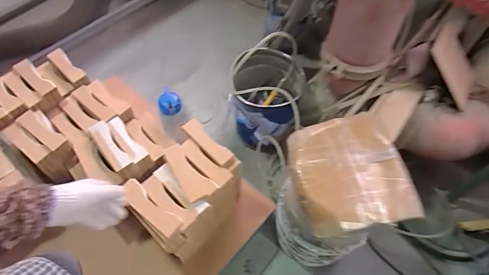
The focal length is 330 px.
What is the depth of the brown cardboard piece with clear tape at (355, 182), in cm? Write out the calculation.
Opposite edges: (293, 187), (403, 161)
Physical size ≈ 30.0 cm
Size in the image = √((403 − 293)² + (187 − 161)²) = 113 px
Distance = focal length × physical size / size in the image = 330 × 30.0 / 113 = 87.6 cm
